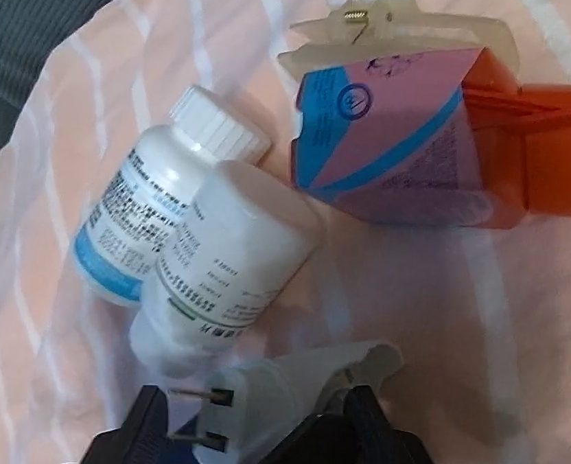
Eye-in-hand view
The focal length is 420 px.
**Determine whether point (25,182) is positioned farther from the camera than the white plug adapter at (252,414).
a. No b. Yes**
b

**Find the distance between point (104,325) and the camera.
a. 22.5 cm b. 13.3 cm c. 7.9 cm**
a

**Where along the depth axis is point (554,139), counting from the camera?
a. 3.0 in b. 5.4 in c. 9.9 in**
a

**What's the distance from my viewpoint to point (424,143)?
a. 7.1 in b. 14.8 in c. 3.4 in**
c

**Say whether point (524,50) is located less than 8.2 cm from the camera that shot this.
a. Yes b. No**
b

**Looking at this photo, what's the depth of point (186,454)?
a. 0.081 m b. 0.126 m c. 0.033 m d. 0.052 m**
b

